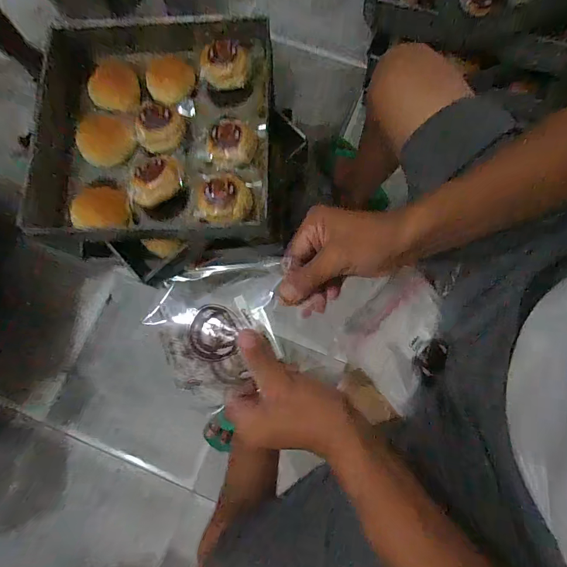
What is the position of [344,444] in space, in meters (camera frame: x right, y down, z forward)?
(0.053, 0.138, 0.294)

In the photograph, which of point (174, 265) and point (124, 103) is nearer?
point (174, 265)

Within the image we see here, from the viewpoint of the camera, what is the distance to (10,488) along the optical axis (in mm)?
905

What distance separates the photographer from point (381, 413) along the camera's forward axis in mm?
467

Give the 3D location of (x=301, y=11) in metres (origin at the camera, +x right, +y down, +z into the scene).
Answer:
(0.065, -0.844, 1.153)

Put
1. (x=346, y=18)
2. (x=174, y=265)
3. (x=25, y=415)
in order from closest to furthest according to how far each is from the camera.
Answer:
(x=174, y=265) → (x=25, y=415) → (x=346, y=18)

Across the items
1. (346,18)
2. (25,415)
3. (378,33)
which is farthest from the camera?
(346,18)

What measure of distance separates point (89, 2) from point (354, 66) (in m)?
0.718

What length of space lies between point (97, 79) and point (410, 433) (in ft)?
2.704

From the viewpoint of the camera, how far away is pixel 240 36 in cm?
73.2

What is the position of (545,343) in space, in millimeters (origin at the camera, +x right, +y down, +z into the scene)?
(212, 49, 266)

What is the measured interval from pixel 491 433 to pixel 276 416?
0.770ft

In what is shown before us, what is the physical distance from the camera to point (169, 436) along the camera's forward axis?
87.8 cm

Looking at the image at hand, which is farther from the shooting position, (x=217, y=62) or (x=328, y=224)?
(x=217, y=62)

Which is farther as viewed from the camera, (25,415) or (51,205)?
(25,415)

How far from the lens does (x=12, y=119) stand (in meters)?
1.188

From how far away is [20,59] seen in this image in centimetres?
103.9

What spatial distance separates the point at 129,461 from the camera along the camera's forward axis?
0.874 metres

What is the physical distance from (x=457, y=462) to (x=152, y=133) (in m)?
0.725

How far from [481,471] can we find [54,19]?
134.0 cm

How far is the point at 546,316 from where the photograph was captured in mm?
284

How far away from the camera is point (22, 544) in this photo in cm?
85.0

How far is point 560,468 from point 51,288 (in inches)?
42.04
